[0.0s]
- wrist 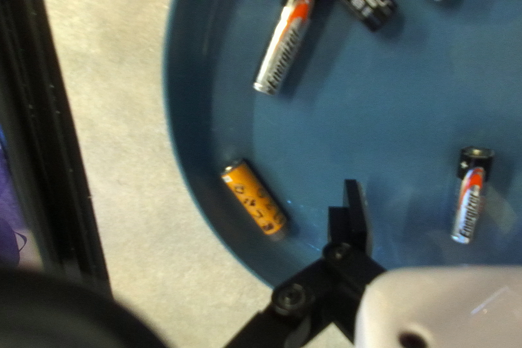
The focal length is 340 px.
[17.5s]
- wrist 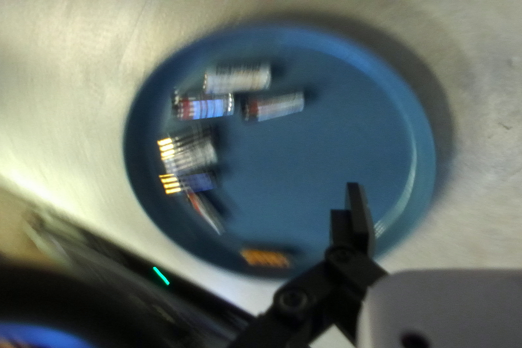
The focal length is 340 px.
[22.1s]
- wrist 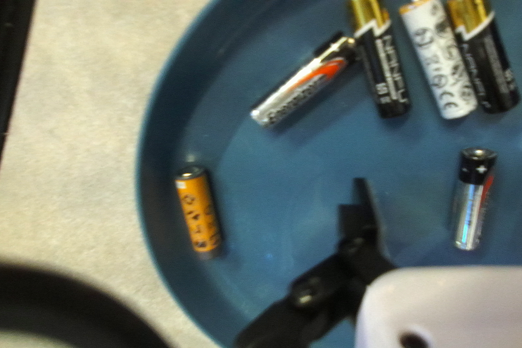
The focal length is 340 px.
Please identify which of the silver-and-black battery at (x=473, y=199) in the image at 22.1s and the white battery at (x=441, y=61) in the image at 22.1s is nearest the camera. the white battery
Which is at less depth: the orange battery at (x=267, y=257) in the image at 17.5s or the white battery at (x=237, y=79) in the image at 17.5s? the white battery
